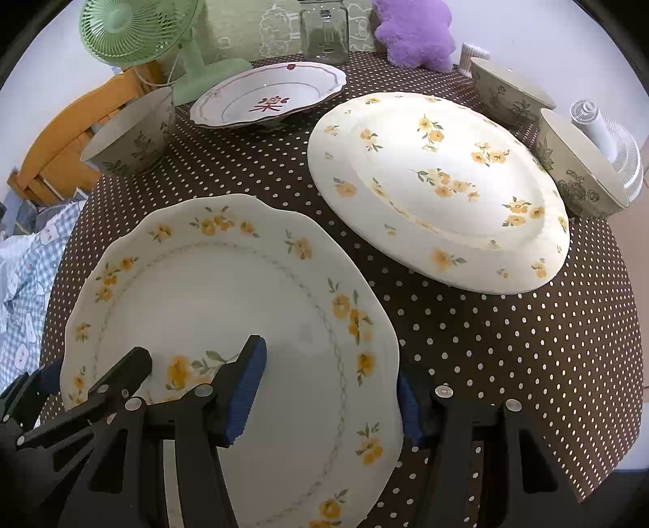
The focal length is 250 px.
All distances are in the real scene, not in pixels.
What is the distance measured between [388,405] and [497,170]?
204 mm

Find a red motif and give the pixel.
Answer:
[267, 96]

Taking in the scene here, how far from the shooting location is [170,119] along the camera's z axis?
0.18m

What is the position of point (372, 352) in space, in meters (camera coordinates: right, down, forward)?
(0.020, 0.030, 0.096)

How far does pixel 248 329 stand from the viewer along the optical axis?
0.13 m

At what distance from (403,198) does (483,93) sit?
0.22 m

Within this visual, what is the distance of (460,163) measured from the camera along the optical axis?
0.17 meters

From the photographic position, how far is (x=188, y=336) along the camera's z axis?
0.418 ft

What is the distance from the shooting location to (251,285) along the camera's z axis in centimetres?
13.1

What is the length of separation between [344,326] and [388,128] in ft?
0.55

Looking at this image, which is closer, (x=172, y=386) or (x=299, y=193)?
(x=172, y=386)

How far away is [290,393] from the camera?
109 mm

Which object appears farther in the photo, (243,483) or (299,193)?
(299,193)

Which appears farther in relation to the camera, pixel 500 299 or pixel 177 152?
pixel 177 152

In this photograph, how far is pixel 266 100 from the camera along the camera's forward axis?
23.4cm

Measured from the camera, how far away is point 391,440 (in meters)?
0.08

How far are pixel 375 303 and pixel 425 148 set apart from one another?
6.23 inches

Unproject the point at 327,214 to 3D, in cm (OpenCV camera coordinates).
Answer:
(0.4, -4.3, 16.4)
